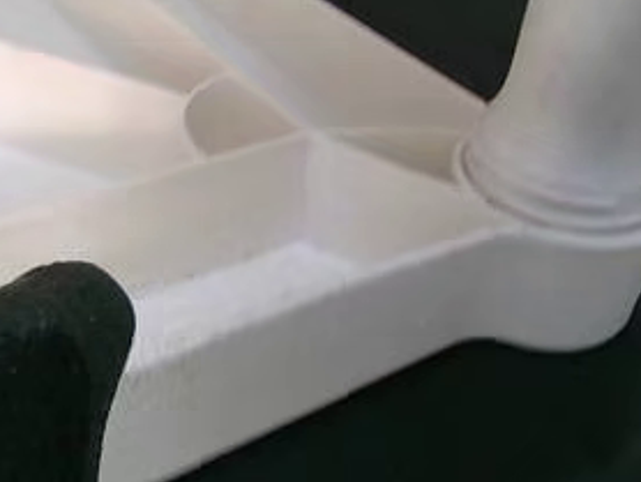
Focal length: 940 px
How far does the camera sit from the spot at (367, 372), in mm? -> 204 millimetres.
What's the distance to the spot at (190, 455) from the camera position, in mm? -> 181 millimetres.
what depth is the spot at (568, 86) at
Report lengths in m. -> 0.202 metres.
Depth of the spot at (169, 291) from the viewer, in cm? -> 21.3 centimetres.
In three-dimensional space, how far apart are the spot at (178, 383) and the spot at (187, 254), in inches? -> 2.0 inches.
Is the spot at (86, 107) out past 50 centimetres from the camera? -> No.
